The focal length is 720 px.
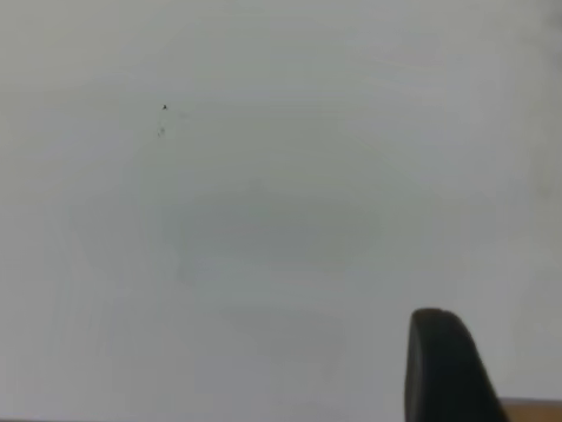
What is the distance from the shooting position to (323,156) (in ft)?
1.794

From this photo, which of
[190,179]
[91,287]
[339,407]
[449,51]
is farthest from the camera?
[449,51]

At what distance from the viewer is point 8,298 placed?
504 millimetres

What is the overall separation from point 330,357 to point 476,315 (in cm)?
10.4

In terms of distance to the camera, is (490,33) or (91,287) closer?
(91,287)

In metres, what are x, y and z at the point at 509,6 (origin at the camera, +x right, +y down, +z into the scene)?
(0.190, -0.171, 0.603)

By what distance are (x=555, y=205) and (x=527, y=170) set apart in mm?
33

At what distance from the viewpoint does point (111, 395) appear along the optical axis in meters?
0.475

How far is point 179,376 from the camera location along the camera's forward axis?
0.480 meters

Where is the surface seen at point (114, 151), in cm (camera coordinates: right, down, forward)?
(-12.7, -4.6, 55.2)

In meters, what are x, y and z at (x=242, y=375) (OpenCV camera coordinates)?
(-0.026, 0.109, 0.479)

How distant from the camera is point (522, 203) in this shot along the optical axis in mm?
527

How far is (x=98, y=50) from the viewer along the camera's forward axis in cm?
59.2

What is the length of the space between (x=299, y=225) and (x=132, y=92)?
0.177 metres

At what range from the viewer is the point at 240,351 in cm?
48.6

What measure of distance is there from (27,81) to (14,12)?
7.4 cm

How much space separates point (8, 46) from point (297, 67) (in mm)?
238

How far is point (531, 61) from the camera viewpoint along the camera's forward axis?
1.902ft

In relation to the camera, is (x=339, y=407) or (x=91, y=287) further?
(x=91, y=287)

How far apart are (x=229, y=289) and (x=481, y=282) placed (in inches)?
6.88

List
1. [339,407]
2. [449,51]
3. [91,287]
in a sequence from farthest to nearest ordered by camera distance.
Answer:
[449,51], [91,287], [339,407]

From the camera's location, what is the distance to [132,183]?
1.772 feet

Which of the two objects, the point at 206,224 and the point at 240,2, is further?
the point at 240,2
